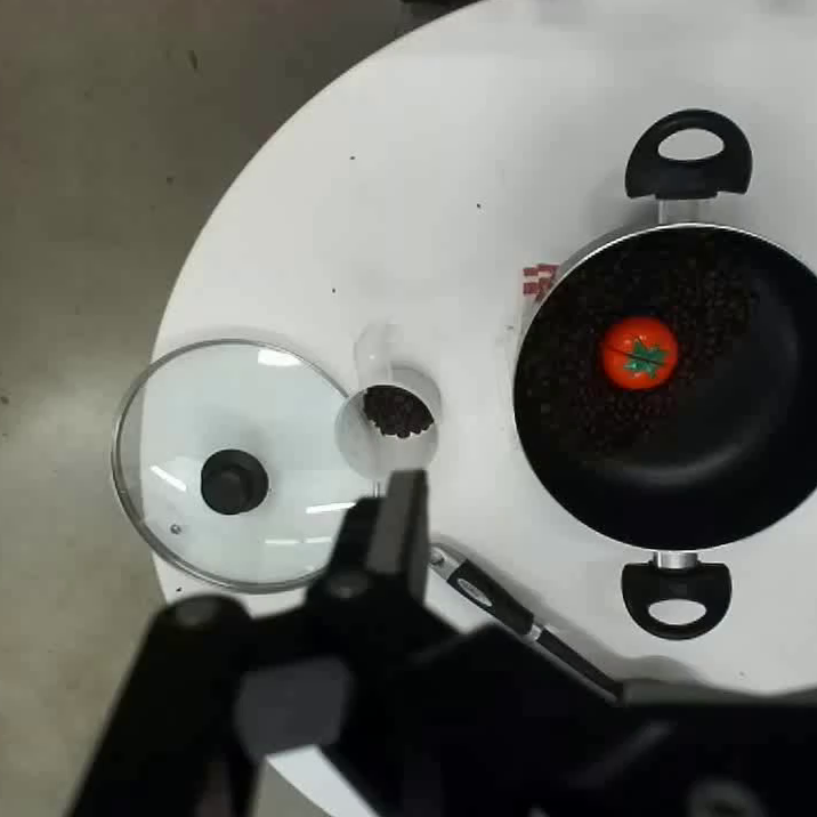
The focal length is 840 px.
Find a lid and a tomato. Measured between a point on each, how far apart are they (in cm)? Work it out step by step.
Lid: pixel (235, 480), depth ≈ 71.3 cm
Tomato: pixel (639, 355), depth ≈ 68.7 cm
Offset in the image plane ≈ 35.5 cm
Depth offset = 71.3 − 68.7 = 2.6 cm
Distance = √(offset in the image plane² + depth offset²) = √(35.5² + 2.6²) = 35.6 cm
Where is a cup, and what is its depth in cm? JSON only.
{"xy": [375, 455], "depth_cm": 70.4}
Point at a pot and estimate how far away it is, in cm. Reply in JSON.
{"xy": [729, 445], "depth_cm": 69.5}
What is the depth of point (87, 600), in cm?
170.0
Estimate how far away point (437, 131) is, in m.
0.665
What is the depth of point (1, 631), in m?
1.736
